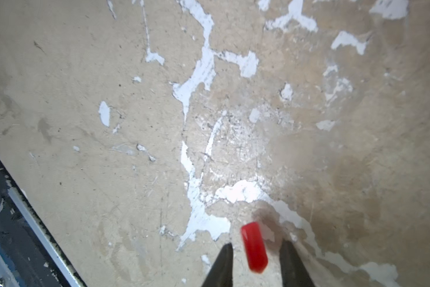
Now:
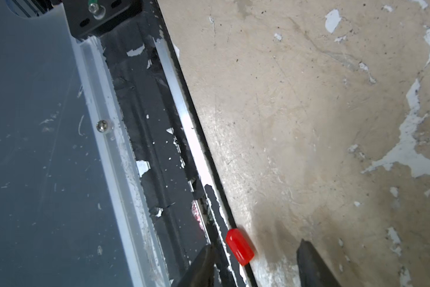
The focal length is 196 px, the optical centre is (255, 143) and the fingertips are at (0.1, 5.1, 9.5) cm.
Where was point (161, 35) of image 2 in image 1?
[9, 185]
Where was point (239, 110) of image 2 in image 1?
[79, 227]
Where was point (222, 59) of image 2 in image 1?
[52, 186]
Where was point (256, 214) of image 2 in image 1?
out of view
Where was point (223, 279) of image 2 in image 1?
out of view
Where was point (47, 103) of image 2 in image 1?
out of view
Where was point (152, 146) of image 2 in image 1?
[42, 282]
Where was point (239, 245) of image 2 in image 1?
out of view
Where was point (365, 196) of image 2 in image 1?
[187, 271]
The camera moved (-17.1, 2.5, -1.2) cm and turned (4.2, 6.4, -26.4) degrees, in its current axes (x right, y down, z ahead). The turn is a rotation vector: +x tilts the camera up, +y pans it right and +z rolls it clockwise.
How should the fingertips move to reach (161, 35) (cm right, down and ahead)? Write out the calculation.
Same point in image 1: (9, 185)
Lens distortion: small
With the camera's turn undone = (9, 185) rotated by (-4.2, -6.4, 26.4) degrees = (-50, 69)
Parallax in x = -50 - 161 = -211 px
Pixels from centre = -50 - 255 = -305 px
Depth = (focal length * move right - pixels from centre * move ahead) / parallax = (196 * (-17.1) - (-305) * (-1.2)) / (-211) = (-3351.6 - 366) / (-211) = -3717.6 / (-211) = 17.6 cm
Right of the camera: about -8.5 cm
Down from the camera: about -9.0 cm
From the fingertips = (right, down, depth) - fingertips = (-8.5, -9.0, 17.6) - (0.1, 5.1, 9.5) = (-8.6, -14.1, 8.1) cm
Between the fingers? no
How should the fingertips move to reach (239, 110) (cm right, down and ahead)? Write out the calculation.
Same point in image 1: (79, 227)
Lens distortion: small
With the camera's turn undone = (79, 227) rotated by (-4.2, -6.4, 26.4) degrees = (4, 149)
Parallax in x = 4 - 239 = -235 px
Pixels from centre = 4 - 255 = -251 px
Depth = (focal length * move right - pixels from centre * move ahead) / parallax = (196 * (-17.1) - (-251) * (-1.2)) / (-235) = (-3351.6 - 301.2) / (-235) = -3652.8 / (-235) = 15.5 cm
Right of the camera = (x - centre x) * depth / focal length = (239 - 255) * 15.5 / 196 = -1.3 cm
Down from the camera = (y - centre y) * depth / focal length = (110 - 143) * 15.5 / 196 = -2.6 cm
From the fingertips = (right, down, depth) - fingertips = (-1.3, -2.6, 15.5) - (0.1, 5.1, 9.5) = (-1.4, -7.7, 6.0) cm
Between the fingers? no
